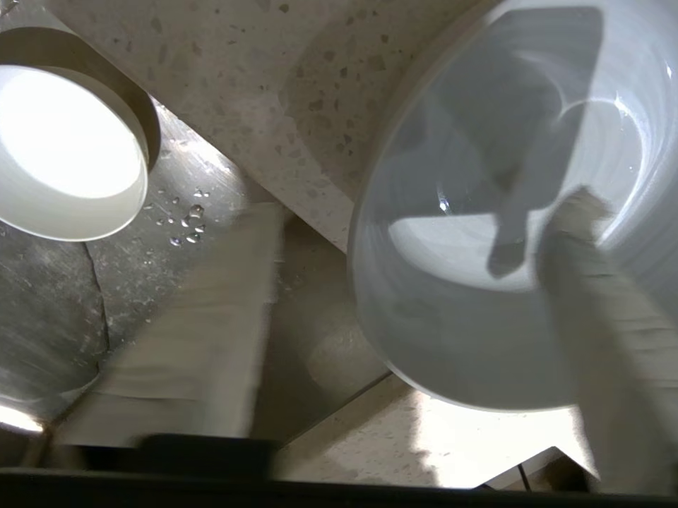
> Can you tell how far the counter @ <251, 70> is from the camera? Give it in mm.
The camera is 126 mm from the counter @ <251, 70>.
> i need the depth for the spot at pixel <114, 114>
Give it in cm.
31.8 cm.
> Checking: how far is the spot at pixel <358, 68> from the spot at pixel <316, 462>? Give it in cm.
It comes to 18.8 cm.
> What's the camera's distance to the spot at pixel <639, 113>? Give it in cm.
The depth is 13.9 cm.
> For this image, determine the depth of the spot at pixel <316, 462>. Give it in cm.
Estimated at 23.0 cm.
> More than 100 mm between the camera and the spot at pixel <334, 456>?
Yes
